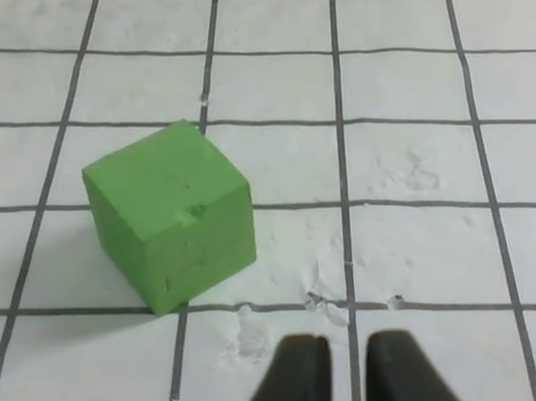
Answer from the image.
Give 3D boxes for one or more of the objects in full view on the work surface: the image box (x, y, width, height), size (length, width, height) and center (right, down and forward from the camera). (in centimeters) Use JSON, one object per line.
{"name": "green cube", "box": [82, 122, 173, 193], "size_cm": [3.6, 3.3, 3.6], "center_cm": [-2.8, 0.8, 26.1]}

